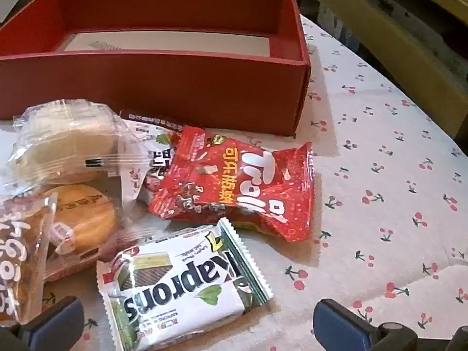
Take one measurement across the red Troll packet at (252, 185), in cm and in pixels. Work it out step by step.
Real size ≈ 9.7 cm
Endpoints: (165, 173), (314, 194)
Apparent size = √((314 - 165)² + (194 - 173)²) = 150 px
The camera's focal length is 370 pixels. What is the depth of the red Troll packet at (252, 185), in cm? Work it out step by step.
Depth = focal length × real size / apparent size = 370 × 9.7 / 150 = 23.9 cm
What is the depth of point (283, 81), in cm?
24.0
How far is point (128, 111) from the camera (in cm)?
28.0
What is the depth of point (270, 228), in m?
0.21
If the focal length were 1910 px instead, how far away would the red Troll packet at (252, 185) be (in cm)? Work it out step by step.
Depth = focal length × real size / apparent size = 1910 × 9.7 / 150 = 123.5 cm
